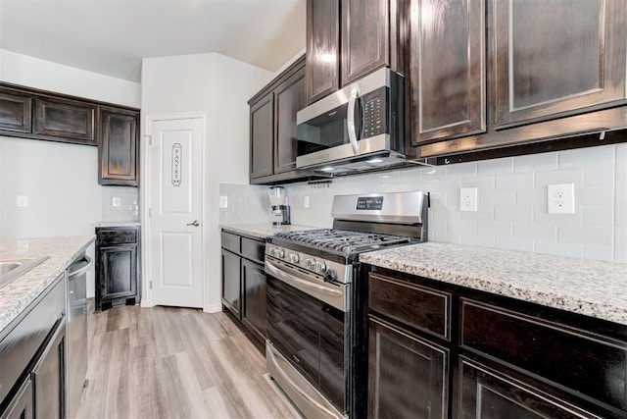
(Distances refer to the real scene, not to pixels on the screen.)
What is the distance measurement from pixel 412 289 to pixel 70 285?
1.54 m

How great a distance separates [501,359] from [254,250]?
5.63ft

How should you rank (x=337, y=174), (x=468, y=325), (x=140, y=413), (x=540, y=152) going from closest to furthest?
(x=468, y=325) < (x=540, y=152) < (x=140, y=413) < (x=337, y=174)

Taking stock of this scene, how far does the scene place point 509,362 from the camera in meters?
0.75

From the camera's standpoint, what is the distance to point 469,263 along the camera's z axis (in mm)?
1010

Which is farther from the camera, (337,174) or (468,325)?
(337,174)

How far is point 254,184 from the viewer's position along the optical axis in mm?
3248

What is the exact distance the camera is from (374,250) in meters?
1.29

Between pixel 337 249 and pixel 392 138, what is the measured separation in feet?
2.01

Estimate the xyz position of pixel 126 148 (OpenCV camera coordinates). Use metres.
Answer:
(-2.19, -0.71, 3.28)

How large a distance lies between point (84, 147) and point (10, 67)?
0.96m

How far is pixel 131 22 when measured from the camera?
247 centimetres

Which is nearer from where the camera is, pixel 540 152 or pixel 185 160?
pixel 540 152

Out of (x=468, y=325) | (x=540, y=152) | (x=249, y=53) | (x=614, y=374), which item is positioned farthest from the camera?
(x=249, y=53)

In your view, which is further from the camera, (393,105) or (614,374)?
(393,105)

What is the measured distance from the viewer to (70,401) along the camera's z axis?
4.14 ft

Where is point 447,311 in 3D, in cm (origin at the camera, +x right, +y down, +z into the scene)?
(43, 33, 90)

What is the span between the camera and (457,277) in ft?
2.84

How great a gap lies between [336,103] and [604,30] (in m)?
1.09

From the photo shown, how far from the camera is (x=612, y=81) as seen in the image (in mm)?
814

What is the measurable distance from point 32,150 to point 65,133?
441mm

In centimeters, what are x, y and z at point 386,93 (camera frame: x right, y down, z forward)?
(35, -56, 135)

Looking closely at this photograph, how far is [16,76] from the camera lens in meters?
2.95
